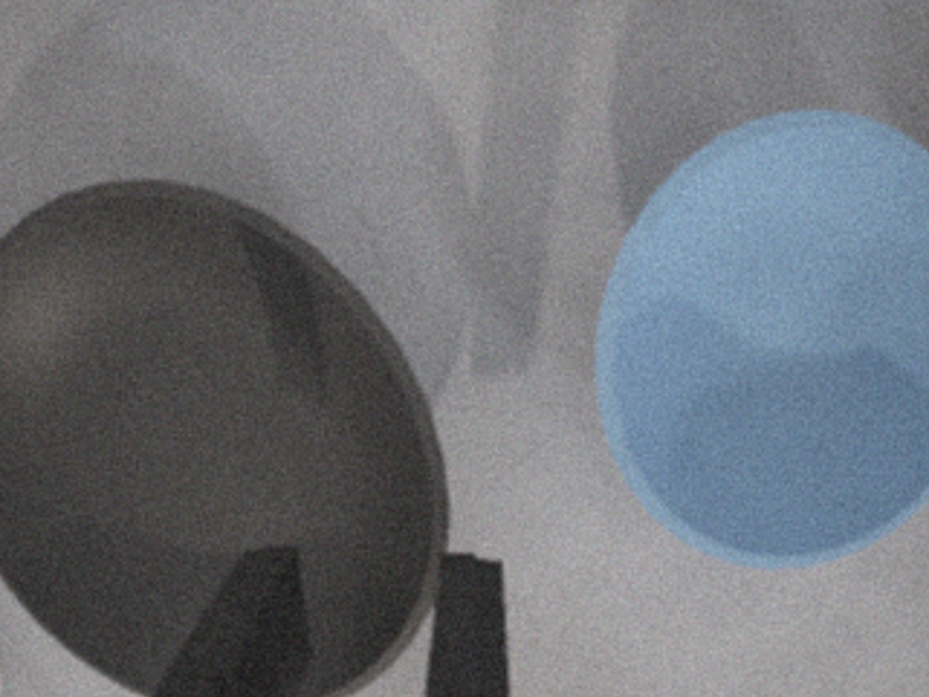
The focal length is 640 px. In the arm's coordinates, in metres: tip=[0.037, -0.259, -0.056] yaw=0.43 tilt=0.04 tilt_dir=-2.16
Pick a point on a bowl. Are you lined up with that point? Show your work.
Bowl: pixel (189, 432)
Where the gripper would land: (385, 565)
Gap right in the image ~ -0.047 m
Gap up in the image ~ 0.025 m
Image right, in the arm's axes = (cos(yaw), sin(yaw)) = (cos(0.43), sin(0.43)) = (0.909, 0.417)
Image up, in the arm's axes = (-sin(yaw), cos(yaw)) = (-0.417, 0.909)
Move = gap right * image right + gap up * image up = -0.047 * (0.909, 0.417) + 0.025 * (-0.417, 0.909) = (-0.053, 0.003) m
Goal = tip + move = (0.037, -0.259) + (-0.053, 0.003) = (-0.016, -0.256) m
Distance to move = sqrt((-0.053)**2 + 0.003**2) = 0.053 m
Lined up (within 0.02 m)? 0.053 >= 0.02, so no
